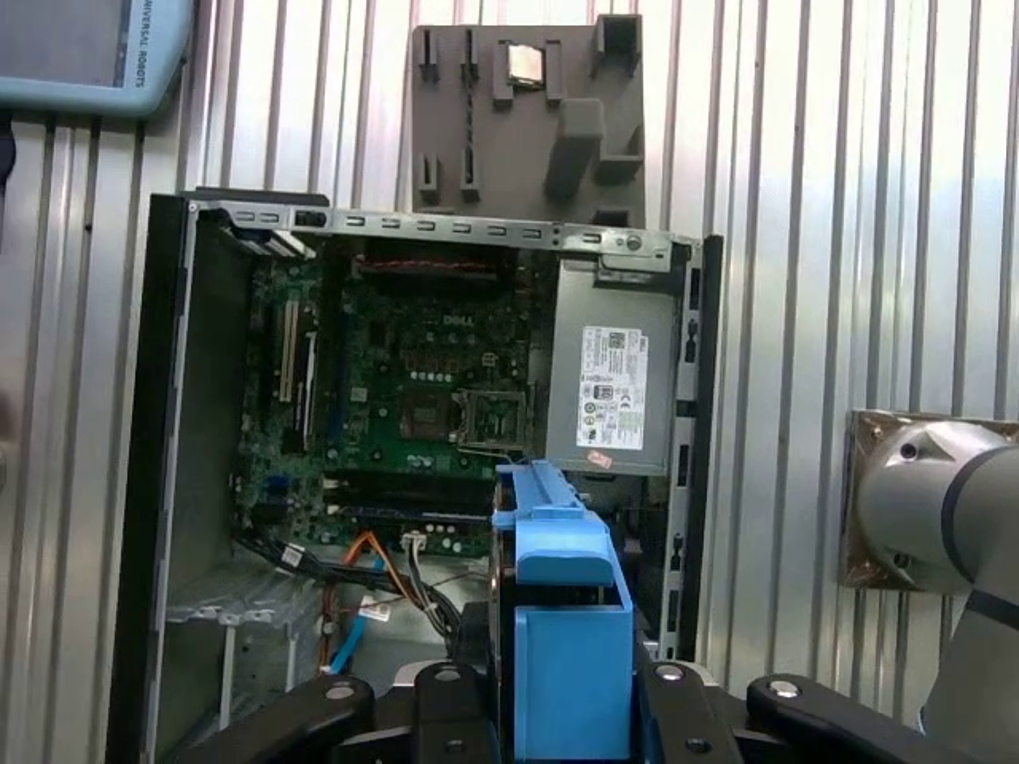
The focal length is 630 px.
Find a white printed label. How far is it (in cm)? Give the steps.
Location: (613, 354)
Edge pixels: (609, 447), (616, 328)
Apparent span = sqrt((616 - 609)^2 + (447 - 328)^2) = 119 px
True span ≈ 7.7 cm
Depth = focal length * true span / apparent span = 630 * 7.7 / 119 = 40.8 cm
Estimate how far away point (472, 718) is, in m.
0.100
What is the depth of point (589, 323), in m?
0.408
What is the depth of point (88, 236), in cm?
56.5
